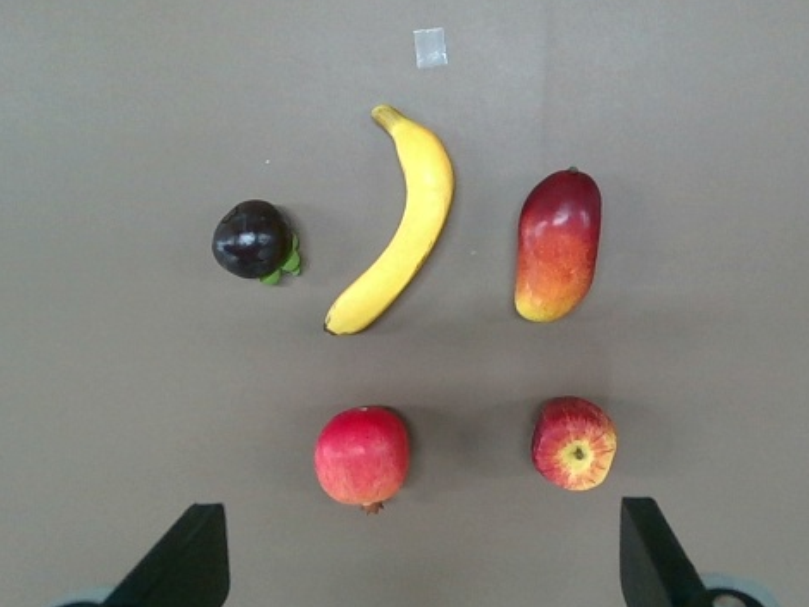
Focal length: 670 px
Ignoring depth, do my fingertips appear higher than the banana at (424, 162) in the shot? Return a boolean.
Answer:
False.
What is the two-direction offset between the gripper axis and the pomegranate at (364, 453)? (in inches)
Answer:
You'd move 2.9 inches to the left and 4.6 inches down.
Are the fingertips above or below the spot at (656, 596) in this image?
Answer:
In the image, the fingertips are above the spot at (656, 596).
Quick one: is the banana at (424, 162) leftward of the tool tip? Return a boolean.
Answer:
true
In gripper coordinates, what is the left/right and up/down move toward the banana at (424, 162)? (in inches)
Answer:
To center the banana at (424, 162) on the tool axis, the gripper moves 1.0 inches to the left and 4.3 inches up.
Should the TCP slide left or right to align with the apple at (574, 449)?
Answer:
Right!
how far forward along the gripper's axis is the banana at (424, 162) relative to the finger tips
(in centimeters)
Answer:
Approximately 36.2 centimeters.
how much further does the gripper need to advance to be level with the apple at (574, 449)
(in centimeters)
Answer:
Roughly 34.5 centimeters.
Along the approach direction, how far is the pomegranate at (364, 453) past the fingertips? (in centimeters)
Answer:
34.6 centimeters along the approach axis.
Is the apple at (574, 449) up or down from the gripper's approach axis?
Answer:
In gripper coordinates, the vertical direction toward the apple at (574, 449) is down.
